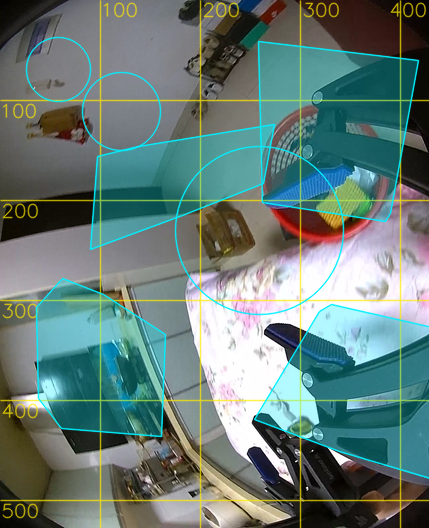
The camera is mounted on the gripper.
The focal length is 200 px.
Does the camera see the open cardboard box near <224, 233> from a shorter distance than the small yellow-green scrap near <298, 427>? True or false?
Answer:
False.
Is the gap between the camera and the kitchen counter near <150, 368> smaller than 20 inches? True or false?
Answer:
False.
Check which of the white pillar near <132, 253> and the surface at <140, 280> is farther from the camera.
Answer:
surface at <140, 280>
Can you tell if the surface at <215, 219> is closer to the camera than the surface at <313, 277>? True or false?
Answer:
False.
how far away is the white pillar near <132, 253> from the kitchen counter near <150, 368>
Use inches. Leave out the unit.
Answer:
26.9
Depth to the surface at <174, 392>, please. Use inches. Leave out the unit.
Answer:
41.6
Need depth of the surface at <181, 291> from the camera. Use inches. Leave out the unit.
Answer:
54.0
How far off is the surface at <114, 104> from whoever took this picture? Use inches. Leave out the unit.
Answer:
44.7
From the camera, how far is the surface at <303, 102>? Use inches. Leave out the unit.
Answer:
28.8
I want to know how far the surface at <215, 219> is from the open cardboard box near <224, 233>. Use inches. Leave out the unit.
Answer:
4.1
